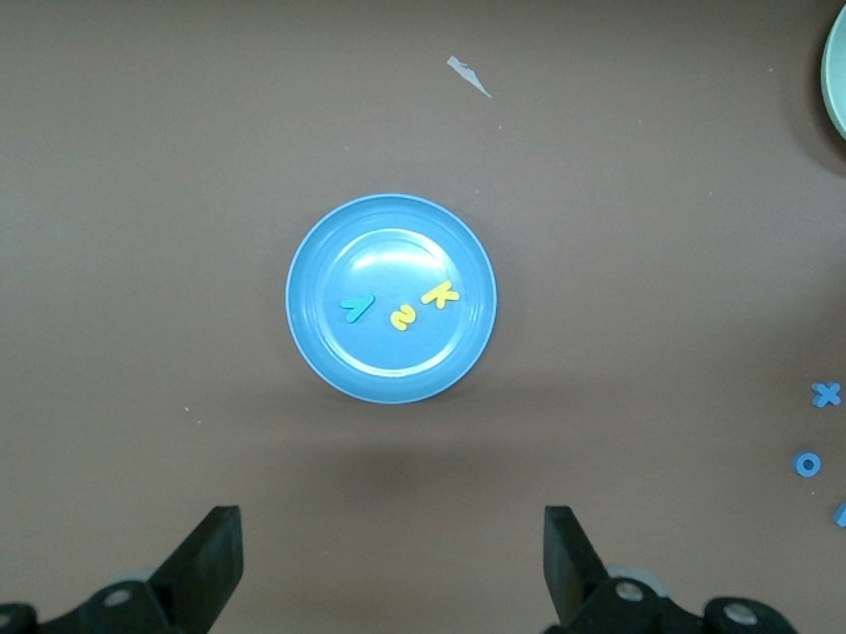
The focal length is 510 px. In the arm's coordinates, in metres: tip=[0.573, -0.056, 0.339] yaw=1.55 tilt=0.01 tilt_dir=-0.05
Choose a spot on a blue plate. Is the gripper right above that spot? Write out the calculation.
Blue plate: pixel (391, 289)
Going straight down, the gripper lands at: (417, 353)
Error right in the picture ≈ -0.023 m
Error up in the picture ≈ 0.062 m
Picture right, in the arm's axes = (cos(yaw), sin(yaw)) = (cos(1.55), sin(1.55)) = (0.021, 1.000)
Picture up, in the arm's axes = (-sin(yaw), cos(yaw)) = (-1.000, 0.021)
Move = error right · picture right + error up · picture up = -0.023 · (0.021, 1.000) + 0.062 · (-1.000, 0.021) = (-0.062, -0.022) m
New position = tip + move = (0.573, -0.056) + (-0.062, -0.022) = (0.511, -0.078) m
Length of the move = √((-0.062)² + (-0.022)²) = 0.066 m
Lined up (within 0.02 m)? 0.066 ≥ 0.02, so no
